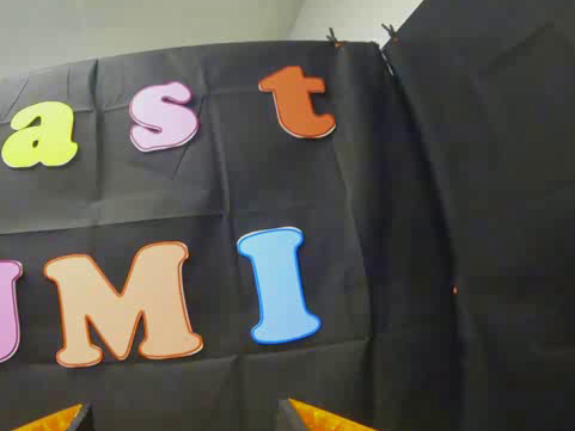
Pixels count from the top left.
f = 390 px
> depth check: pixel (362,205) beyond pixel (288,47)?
No.
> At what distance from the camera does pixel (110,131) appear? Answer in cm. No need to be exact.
103 centimeters.
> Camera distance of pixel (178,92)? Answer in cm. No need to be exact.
112 centimeters.
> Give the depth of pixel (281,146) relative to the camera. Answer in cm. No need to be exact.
112 centimeters.
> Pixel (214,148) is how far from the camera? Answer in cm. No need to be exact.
108 centimeters.
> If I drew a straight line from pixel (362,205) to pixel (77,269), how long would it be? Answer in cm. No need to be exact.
81 centimeters.
